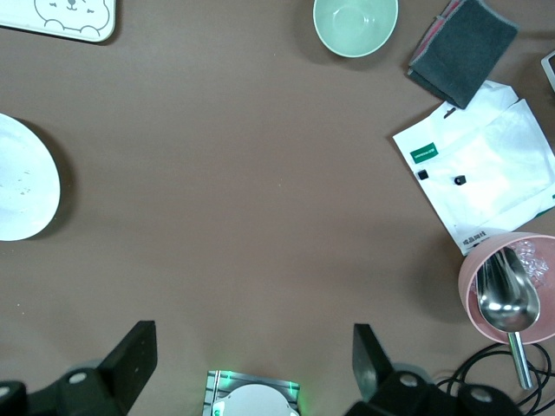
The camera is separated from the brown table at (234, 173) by 59.0cm.
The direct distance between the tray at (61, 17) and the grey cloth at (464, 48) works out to 63.4cm.
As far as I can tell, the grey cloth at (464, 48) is 51.7cm from the camera.
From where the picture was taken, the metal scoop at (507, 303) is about 56.9cm away.
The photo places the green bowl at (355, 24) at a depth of 51.6cm.
